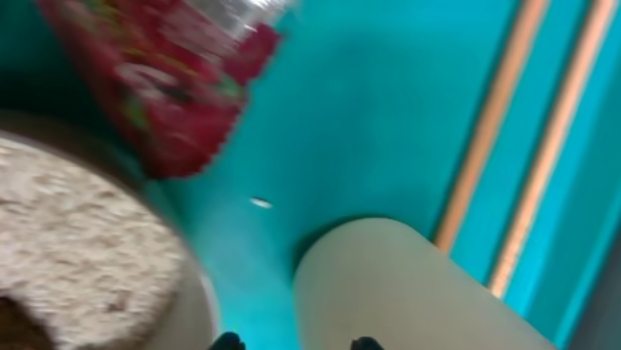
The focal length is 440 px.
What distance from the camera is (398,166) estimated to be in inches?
6.38

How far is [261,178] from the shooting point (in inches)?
5.96

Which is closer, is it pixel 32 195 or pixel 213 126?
pixel 213 126

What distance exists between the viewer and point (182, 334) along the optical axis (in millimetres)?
143

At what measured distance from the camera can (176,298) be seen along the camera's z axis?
14.5 cm

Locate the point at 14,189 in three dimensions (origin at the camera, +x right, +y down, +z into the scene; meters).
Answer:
(-0.082, 0.004, 0.117)

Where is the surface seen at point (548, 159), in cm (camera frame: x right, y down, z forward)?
(9.3, -0.6, 17.2)

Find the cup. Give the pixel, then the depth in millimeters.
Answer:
(445, 321), 115 millimeters

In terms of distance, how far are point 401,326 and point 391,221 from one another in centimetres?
5.9

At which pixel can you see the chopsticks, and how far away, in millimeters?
[553, 143], 170 millimeters

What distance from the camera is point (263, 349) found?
185 millimetres

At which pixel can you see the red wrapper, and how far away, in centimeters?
(159, 59), 9.4 centimeters

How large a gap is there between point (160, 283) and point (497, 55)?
0.454 feet

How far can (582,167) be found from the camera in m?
0.183

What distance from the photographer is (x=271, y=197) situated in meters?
0.155

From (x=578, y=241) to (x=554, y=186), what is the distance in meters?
0.029

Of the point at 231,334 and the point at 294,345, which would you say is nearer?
the point at 231,334

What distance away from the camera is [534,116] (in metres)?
0.166

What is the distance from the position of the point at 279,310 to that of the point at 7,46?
130 millimetres

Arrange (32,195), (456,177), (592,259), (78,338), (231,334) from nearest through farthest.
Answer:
(231,334), (32,195), (78,338), (456,177), (592,259)
